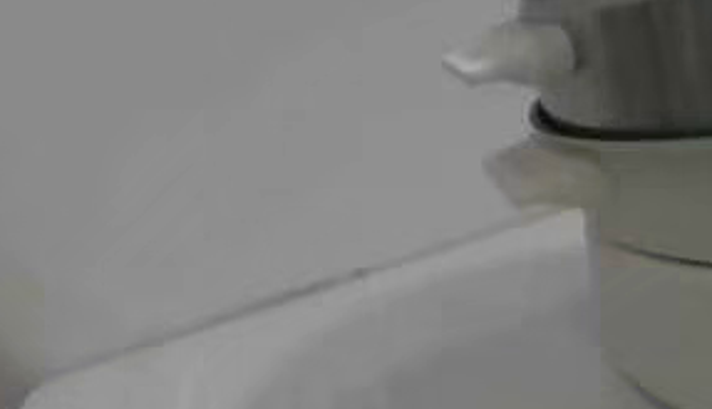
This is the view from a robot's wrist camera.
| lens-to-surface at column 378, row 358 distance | 576mm. |
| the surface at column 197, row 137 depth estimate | 707mm. |
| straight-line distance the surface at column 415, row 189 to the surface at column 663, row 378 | 362mm. |
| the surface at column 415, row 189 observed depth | 742mm. |
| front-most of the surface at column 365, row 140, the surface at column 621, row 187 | The surface at column 621, row 187. |
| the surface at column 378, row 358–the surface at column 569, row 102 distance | 251mm. |
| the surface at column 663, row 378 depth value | 404mm. |
